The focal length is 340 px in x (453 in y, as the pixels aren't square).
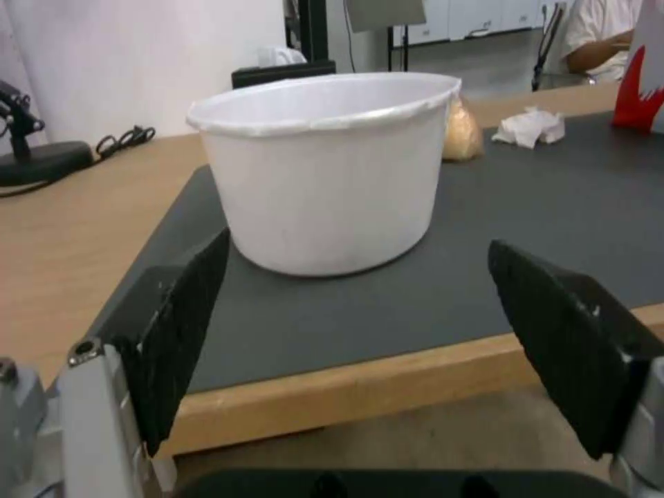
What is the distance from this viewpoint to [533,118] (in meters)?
0.465

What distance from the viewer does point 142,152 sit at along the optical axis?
0.652 meters

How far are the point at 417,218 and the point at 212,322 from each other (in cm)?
16.1

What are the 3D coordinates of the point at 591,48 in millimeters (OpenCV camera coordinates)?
(1351, -781, 1736)

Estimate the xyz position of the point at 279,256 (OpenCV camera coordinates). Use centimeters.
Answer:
(-3.8, 0.5, 24.9)

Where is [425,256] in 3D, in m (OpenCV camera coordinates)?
(0.075, 0.005, 0.266)

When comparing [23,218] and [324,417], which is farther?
[23,218]

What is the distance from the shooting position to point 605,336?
75mm

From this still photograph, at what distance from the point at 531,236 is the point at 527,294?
20.6 cm

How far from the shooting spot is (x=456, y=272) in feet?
0.815

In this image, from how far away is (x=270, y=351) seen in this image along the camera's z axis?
20.4cm

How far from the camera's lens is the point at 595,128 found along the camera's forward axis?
512mm

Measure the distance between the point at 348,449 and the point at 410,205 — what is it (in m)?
0.948

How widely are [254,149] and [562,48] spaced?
7.699ft

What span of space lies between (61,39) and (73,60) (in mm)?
33

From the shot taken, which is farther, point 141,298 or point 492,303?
point 492,303

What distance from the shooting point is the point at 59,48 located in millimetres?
684

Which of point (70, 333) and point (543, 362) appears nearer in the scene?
point (543, 362)

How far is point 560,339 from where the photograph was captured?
0.290 feet

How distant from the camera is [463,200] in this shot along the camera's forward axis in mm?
341

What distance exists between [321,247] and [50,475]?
0.586ft

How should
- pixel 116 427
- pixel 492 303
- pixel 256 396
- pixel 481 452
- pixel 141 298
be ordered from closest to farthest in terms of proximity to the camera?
pixel 116 427 < pixel 141 298 < pixel 256 396 < pixel 492 303 < pixel 481 452

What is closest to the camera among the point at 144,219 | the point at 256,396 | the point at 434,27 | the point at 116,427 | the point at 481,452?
the point at 116,427
